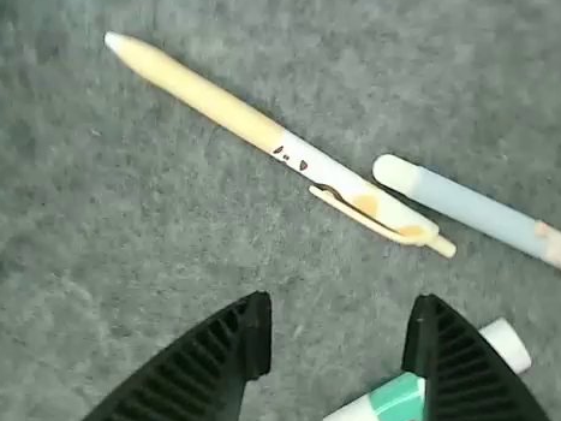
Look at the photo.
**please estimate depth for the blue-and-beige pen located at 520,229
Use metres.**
0.196 m

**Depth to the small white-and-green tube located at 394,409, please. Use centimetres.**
19.9 cm

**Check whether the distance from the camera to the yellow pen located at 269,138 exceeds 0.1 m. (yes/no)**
yes

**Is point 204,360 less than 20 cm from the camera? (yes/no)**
yes

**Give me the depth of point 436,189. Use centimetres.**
19.5 cm

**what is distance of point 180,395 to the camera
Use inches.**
3.8 in

